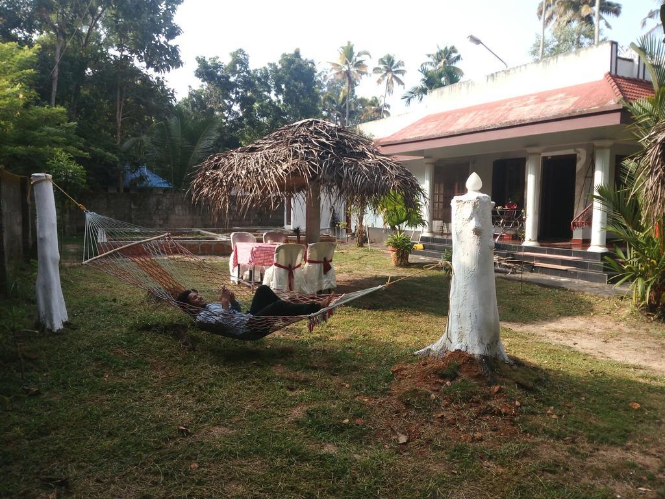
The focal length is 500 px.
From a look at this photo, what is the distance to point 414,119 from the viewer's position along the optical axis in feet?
42.4

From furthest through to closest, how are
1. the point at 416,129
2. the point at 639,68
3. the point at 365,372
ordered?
the point at 416,129
the point at 639,68
the point at 365,372

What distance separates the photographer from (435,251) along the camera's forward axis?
10.4 meters

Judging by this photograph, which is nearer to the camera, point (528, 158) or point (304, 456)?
point (304, 456)

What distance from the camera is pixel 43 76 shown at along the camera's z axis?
14430mm

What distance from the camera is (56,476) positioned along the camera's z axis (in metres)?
2.11

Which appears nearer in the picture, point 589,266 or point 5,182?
point 5,182

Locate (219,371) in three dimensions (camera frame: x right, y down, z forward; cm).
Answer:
(-77, 83, 341)

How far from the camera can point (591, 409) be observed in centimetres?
298

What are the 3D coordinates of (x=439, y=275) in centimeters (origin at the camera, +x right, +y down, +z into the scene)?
(179, 44, 834)

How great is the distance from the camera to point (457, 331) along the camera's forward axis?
10.9 feet

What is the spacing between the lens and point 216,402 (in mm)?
2914

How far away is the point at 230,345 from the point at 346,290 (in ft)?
9.32

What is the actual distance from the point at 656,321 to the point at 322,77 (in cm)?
3115

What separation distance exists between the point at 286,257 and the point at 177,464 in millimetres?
3831

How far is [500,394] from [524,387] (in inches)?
9.7

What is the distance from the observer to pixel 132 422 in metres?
2.62

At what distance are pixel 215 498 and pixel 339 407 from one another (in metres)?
1.00

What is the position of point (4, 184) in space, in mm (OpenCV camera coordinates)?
(-3595, -709, 5512)

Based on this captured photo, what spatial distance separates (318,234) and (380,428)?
4.58 metres

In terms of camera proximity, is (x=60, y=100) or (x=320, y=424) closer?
(x=320, y=424)

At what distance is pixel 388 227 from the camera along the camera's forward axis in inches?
516

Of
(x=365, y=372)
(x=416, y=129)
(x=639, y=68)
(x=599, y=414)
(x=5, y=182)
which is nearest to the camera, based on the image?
(x=599, y=414)
